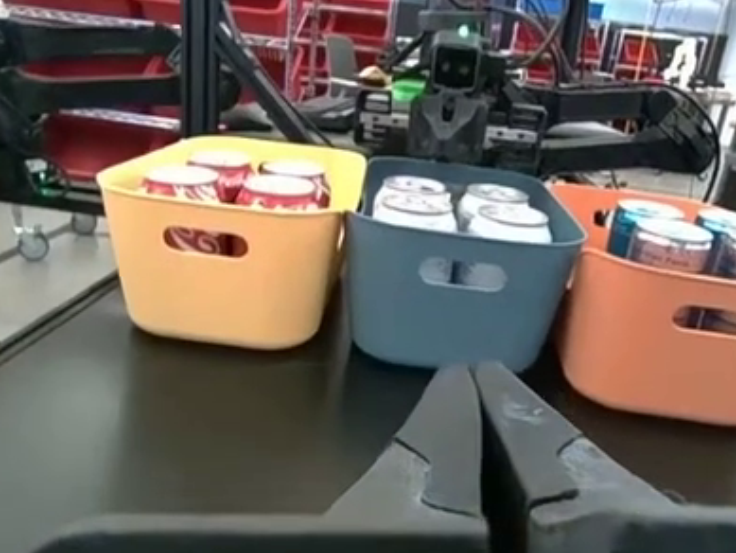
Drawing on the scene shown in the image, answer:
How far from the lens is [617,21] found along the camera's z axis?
5001mm

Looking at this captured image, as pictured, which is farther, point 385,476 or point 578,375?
point 578,375

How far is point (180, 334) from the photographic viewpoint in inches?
19.07

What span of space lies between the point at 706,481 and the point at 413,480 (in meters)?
0.395

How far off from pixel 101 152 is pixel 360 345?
2280mm

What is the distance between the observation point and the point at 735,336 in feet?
1.338

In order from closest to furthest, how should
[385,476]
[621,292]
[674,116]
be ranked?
[385,476]
[621,292]
[674,116]

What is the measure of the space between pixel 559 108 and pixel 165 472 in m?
0.559

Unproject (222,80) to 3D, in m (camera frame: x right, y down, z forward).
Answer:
(-0.168, -0.228, 0.726)

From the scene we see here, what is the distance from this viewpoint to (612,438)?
0.417 meters

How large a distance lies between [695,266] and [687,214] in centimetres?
16.9

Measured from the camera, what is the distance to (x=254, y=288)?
45.6 centimetres

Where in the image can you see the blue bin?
(411, 322)

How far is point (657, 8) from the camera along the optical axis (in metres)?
4.915

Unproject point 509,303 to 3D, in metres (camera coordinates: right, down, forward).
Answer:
(0.102, 0.020, 0.435)

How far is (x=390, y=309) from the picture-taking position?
450 millimetres

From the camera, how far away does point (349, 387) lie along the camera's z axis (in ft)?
1.493

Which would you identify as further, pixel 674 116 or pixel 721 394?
pixel 674 116
